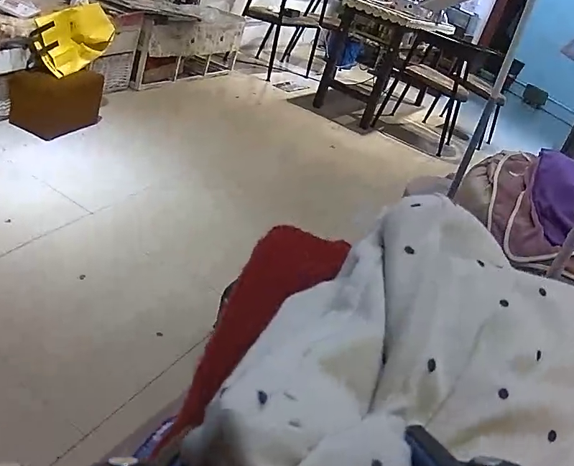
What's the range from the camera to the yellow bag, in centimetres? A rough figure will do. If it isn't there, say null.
198cm
